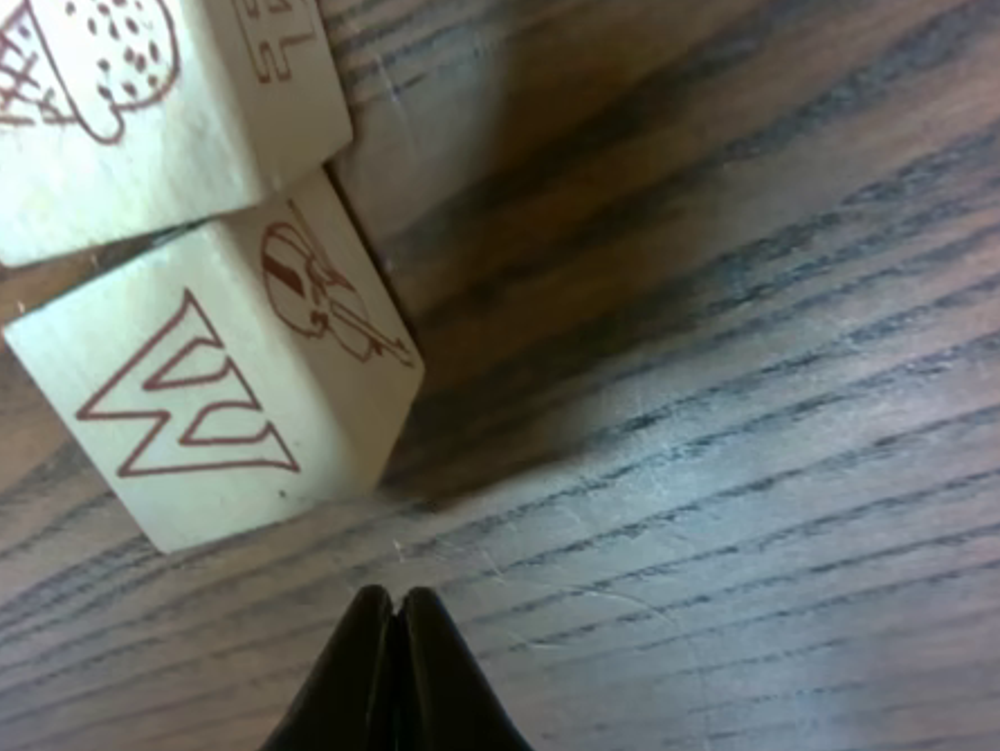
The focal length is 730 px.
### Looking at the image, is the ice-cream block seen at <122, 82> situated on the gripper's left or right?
left

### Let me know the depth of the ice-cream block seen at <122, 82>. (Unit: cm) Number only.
5.9

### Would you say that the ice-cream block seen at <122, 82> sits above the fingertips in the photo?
yes

